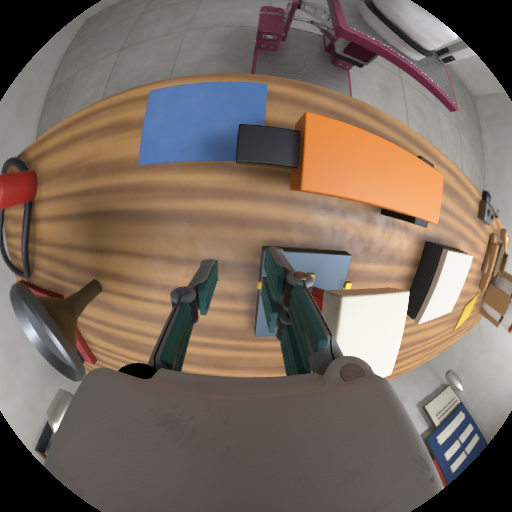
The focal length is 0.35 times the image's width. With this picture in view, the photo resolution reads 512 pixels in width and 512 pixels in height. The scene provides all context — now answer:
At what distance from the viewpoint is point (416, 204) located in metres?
0.160

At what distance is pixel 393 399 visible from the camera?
2.4 cm

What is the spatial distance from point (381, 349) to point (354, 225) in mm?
205

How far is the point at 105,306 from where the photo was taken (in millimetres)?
283

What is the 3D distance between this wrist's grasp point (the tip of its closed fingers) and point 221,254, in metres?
0.139

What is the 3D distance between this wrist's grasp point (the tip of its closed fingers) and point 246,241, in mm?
133

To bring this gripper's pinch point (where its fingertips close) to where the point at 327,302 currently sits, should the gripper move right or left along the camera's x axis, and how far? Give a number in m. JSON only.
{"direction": "right", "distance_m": 0.062}

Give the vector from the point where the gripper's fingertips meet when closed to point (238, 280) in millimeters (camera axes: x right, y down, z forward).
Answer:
(-16, 19, 148)

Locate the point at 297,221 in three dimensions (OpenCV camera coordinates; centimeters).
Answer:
(5.9, -4.9, 25.0)

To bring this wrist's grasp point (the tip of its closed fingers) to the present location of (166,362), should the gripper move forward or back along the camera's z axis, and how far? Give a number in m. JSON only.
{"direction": "back", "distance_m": 0.078}

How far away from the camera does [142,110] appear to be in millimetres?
171

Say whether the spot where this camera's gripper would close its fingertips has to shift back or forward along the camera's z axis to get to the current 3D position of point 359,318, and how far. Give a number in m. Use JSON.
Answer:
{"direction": "back", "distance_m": 0.027}

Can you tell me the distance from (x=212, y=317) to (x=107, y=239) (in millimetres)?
235

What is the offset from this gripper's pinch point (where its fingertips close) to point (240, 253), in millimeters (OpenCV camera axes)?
(-11, -22, 133)

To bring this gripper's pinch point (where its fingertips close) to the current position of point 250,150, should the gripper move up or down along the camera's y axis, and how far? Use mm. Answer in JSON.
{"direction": "up", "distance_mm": 116}

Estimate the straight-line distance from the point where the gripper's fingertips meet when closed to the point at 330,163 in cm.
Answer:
13.3

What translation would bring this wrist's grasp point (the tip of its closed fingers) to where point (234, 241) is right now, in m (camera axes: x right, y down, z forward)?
(-0.019, -0.039, 0.126)

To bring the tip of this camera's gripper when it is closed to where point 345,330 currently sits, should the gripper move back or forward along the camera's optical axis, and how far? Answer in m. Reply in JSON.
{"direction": "back", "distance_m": 0.028}

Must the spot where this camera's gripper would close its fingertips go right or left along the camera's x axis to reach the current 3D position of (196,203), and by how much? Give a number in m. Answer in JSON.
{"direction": "left", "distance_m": 0.071}

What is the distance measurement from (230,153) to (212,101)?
3.45 inches
